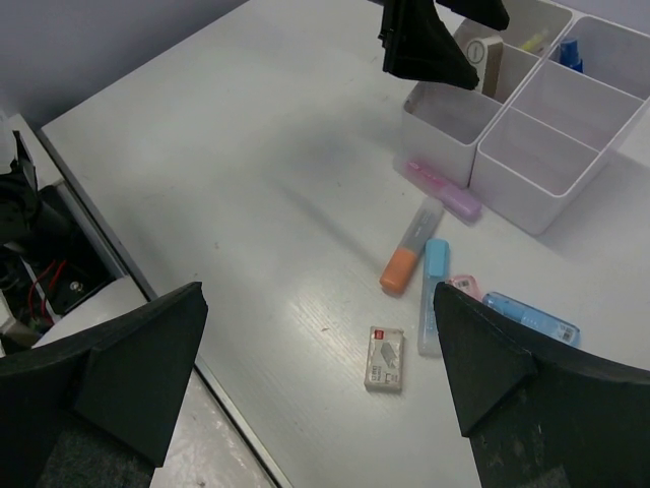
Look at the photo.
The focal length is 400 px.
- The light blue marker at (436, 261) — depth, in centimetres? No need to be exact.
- 39 centimetres
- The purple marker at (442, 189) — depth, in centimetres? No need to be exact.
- 44 centimetres
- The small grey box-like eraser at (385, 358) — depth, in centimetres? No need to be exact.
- 35 centimetres
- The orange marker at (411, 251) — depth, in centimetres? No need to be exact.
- 40 centimetres
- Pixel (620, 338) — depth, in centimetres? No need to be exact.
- 35 centimetres
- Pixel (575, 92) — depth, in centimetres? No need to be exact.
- 37 centimetres
